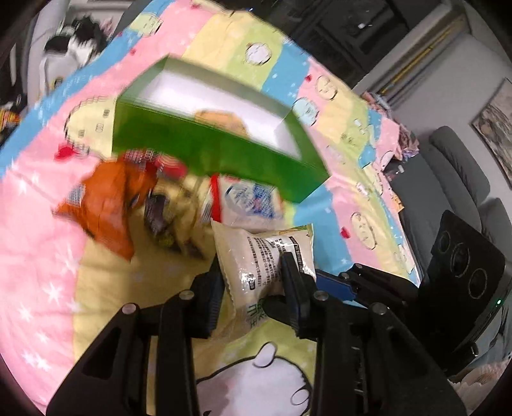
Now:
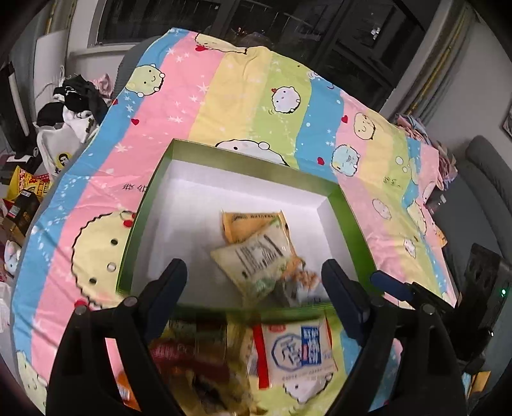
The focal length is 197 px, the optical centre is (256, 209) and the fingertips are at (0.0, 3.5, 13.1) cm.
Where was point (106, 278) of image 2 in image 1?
[93, 133]
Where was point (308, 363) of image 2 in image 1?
[259, 213]
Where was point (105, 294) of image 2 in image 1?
[89, 140]
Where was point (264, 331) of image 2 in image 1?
[220, 178]
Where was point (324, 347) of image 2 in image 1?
[275, 208]
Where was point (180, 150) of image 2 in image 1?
[170, 65]
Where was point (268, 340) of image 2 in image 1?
[223, 184]
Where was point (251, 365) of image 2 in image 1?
[205, 208]
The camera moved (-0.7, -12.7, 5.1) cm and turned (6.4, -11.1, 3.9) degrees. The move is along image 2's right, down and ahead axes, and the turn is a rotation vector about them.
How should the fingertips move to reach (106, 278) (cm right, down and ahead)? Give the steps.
In image 1: (93, 133)
Lens distortion: too large to triangulate
Estimated depth ~ 14.7 cm
Right of the camera ~ -15.4 cm
Down from the camera ~ 7.1 cm
From the fingertips = (right, down, depth) - fingertips = (-15.4, 7.1, 14.7) - (0.0, 3.5, 13.1) = (-15.4, 3.6, 1.6) cm
Between the fingers? no
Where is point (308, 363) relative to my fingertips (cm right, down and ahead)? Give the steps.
In image 1: (259, 213)
Lens distortion: too large to triangulate
Estimated depth ~ 14.5 cm
Right of the camera ~ 5.1 cm
Down from the camera ~ 15.2 cm
From the fingertips = (right, down, depth) - fingertips = (5.1, 15.2, 14.5) - (0.0, 3.5, 13.1) = (5.1, 11.7, 1.4) cm
Between the fingers? no
